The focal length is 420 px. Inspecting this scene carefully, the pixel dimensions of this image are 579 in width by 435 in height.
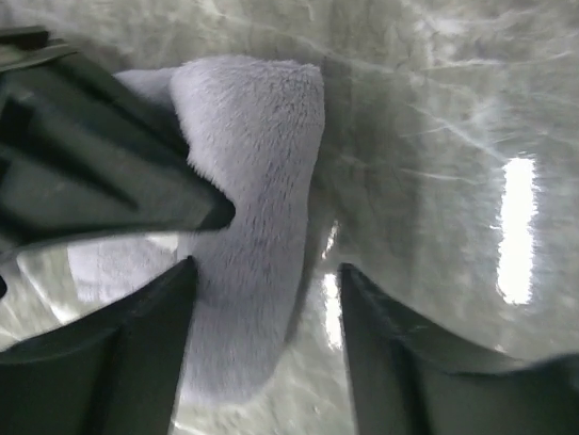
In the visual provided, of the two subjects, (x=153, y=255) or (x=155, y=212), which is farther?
(x=153, y=255)

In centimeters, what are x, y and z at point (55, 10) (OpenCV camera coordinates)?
(-11.1, -9.9, 19.6)

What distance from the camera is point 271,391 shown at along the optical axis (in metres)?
0.204

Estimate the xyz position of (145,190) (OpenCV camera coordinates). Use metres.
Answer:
(-0.050, -0.009, 0.143)

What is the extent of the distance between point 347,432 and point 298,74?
0.161 m

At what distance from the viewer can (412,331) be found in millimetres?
86

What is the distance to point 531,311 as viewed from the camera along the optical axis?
0.530 feet

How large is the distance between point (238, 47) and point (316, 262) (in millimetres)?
97

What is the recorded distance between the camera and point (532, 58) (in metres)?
0.145

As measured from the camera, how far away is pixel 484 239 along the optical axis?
0.529 feet

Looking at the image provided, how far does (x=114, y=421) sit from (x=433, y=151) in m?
0.137

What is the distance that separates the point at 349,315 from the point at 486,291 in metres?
0.070

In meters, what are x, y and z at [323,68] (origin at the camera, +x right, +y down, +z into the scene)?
(0.014, -0.059, 0.166)

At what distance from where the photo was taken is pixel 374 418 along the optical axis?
0.092 m

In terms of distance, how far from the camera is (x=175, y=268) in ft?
0.433

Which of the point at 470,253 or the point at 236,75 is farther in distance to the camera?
the point at 470,253

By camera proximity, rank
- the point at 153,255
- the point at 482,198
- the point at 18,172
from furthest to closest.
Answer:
the point at 153,255
the point at 482,198
the point at 18,172

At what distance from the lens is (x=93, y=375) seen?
7.1 centimetres

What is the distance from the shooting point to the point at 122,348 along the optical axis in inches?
3.25

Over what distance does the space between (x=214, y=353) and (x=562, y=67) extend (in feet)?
0.530

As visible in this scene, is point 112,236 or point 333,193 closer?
point 112,236

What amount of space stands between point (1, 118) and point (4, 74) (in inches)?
0.53

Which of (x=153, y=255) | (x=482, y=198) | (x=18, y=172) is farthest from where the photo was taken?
(x=153, y=255)
